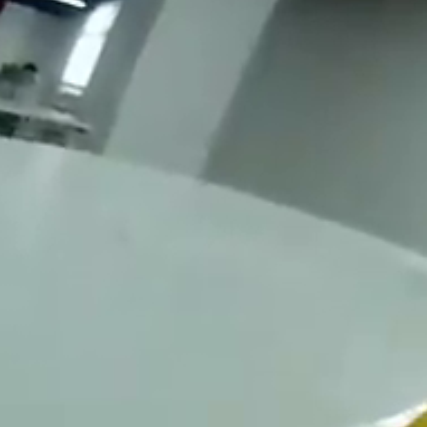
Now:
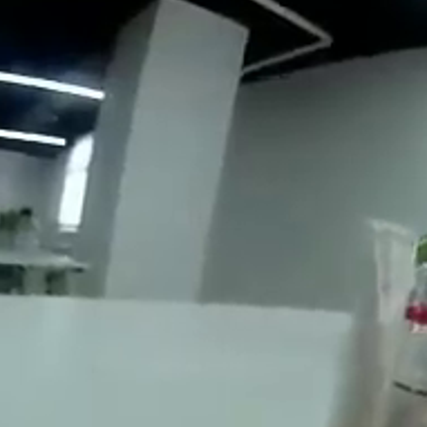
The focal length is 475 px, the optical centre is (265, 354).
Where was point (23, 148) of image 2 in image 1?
[40, 5]
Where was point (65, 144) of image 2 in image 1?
[85, 6]
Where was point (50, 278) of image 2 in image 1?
[48, 133]
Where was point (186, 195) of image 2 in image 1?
[207, 78]
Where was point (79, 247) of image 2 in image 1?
[80, 109]
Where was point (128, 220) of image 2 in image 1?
[141, 90]
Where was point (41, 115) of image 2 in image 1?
out of view
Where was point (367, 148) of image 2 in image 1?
[404, 76]
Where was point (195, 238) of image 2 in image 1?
[206, 122]
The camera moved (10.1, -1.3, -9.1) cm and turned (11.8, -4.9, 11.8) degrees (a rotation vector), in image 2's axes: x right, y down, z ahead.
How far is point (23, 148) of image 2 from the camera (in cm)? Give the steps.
Same point in image 1: (40, 5)
Lens distortion: too large to triangulate
Depth by eye ~ 466.5 cm
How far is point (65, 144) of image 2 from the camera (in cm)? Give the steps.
Same point in image 1: (85, 6)
Lens distortion: too large to triangulate
Depth by eye ~ 485.5 cm
